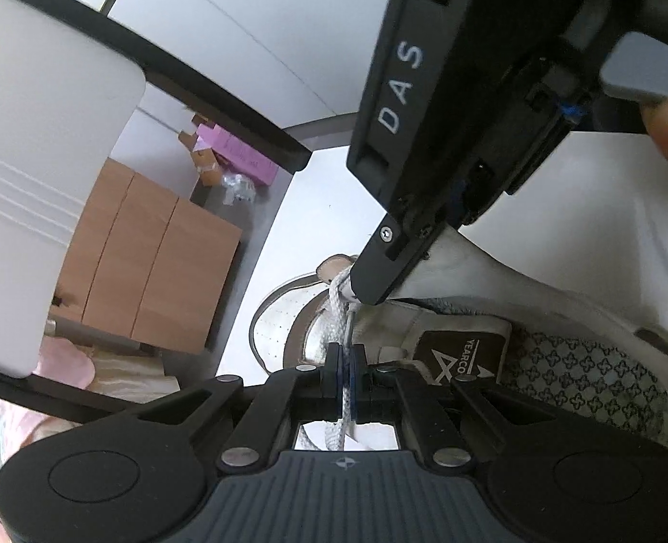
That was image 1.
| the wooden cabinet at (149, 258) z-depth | 0.862 m. |
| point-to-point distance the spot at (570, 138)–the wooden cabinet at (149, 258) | 0.932 m. |
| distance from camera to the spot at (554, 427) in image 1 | 0.061 m. |
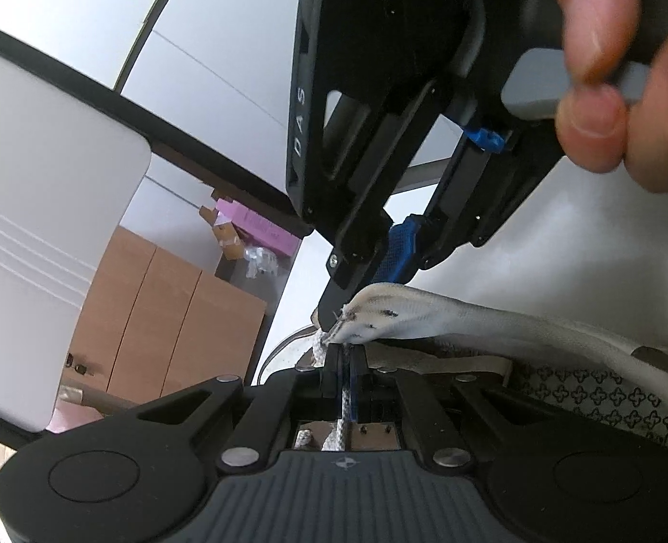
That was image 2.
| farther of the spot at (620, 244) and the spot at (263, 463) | The spot at (620, 244). |
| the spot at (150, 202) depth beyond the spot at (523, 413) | 1.181 m. |
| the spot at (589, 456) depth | 0.049 m. |
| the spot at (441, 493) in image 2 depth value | 0.049 m. |
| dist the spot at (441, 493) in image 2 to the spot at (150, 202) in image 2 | 1.442 m. |
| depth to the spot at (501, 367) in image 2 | 0.138 m. |
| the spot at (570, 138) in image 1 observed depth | 0.195 m. |
